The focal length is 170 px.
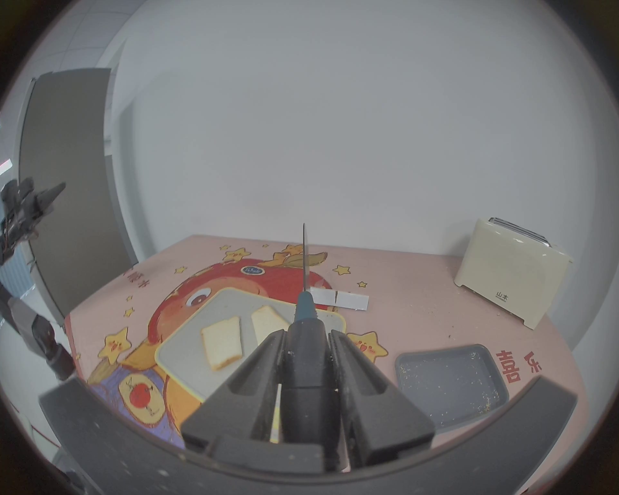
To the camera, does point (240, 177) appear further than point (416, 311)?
Yes

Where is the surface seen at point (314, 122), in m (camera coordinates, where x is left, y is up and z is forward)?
(-0.015, 0.333, 0.384)

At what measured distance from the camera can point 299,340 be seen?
70 mm

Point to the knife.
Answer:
(304, 271)

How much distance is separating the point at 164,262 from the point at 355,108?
717mm

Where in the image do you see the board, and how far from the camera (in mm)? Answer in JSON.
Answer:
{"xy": [180, 356], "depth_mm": 180}

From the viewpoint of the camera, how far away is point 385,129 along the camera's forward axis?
348 mm

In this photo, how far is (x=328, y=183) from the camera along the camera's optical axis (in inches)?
17.47

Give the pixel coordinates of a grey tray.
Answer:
(451, 385)

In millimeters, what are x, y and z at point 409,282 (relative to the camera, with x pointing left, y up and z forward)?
(-220, -76, 334)

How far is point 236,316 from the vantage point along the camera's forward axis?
0.253 metres

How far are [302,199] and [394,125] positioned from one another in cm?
32.3

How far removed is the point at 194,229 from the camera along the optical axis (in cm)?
64.1

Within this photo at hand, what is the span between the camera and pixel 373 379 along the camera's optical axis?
0.166 feet

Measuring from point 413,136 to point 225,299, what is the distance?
0.576 m

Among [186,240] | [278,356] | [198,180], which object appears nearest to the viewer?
[278,356]

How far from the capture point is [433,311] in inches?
9.86

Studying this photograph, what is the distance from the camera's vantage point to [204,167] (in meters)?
0.516

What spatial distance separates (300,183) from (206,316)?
400 mm

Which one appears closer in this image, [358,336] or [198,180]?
[358,336]
